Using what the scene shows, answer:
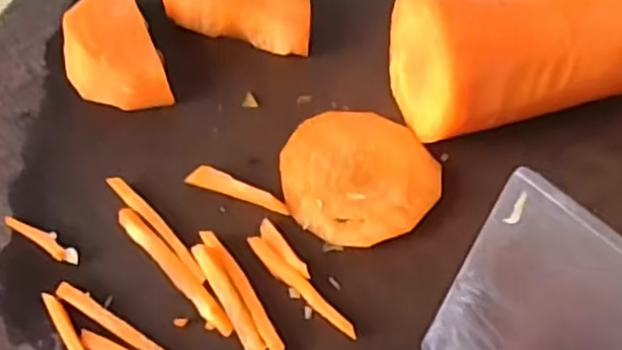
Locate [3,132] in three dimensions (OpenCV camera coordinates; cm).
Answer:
(-10.4, -1.4, 23.6)

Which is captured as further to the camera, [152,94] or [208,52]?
[208,52]

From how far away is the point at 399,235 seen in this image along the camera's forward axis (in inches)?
8.13

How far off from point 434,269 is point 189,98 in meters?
0.103

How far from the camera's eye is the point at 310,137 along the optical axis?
0.741ft

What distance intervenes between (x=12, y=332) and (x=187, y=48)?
117mm

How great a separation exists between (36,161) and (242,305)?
0.090m

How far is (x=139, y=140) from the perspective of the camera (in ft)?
0.767

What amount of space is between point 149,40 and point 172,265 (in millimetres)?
87

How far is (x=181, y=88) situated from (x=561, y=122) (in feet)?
0.430

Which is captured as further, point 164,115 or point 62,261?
point 164,115

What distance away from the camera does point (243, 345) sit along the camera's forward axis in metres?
0.186

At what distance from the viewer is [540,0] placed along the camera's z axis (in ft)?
0.692

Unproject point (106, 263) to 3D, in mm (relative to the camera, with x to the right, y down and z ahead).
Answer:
(-60, 26, 205)

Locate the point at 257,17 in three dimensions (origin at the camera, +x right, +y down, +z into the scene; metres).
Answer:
(-0.019, -0.057, 0.251)

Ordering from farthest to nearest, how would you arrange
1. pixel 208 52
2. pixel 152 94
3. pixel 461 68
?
pixel 208 52
pixel 152 94
pixel 461 68

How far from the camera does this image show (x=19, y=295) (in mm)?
199

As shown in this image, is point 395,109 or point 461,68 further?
point 395,109

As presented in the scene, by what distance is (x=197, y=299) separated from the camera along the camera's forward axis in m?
0.195

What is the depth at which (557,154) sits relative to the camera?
9.04 inches

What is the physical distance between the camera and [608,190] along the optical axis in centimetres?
22.1

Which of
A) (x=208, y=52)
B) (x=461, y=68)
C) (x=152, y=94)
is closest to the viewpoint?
(x=461, y=68)
